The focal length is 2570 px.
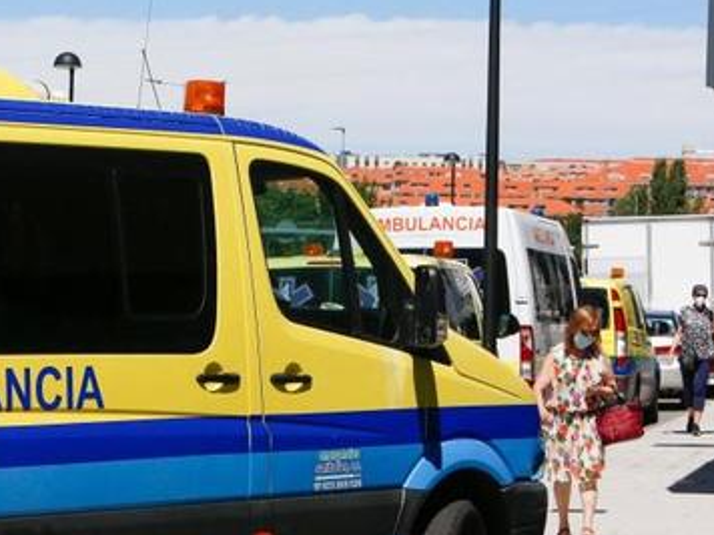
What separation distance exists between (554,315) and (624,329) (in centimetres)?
447

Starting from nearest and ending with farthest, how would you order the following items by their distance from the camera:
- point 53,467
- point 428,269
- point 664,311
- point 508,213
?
point 53,467, point 428,269, point 508,213, point 664,311

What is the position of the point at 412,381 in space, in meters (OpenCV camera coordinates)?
(0.23, 0.49, 10.94)

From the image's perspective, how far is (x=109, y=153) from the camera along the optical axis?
9743 millimetres

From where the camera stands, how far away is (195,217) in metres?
10.1

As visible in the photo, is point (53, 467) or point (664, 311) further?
point (664, 311)

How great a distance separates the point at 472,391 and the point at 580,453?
548cm

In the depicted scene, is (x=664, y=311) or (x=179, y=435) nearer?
(x=179, y=435)

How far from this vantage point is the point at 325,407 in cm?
1046

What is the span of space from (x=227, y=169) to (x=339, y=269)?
86 cm

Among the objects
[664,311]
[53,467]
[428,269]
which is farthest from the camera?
[664,311]

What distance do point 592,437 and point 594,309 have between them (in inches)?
32.8

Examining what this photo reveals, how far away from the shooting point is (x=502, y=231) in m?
26.3

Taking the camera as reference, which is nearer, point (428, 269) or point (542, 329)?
point (428, 269)

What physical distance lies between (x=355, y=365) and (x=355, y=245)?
0.57 meters

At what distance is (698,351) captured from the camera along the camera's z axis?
100 feet

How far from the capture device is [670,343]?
131 feet

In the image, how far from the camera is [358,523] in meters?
10.6

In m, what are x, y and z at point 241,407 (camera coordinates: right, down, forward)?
(-0.45, 0.55, 10.05)

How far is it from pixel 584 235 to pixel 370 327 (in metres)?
41.0

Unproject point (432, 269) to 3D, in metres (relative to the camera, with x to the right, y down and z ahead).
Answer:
(0.32, 0.01, 11.01)

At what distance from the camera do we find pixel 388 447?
10.8 m

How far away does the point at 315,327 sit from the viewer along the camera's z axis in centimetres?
1054
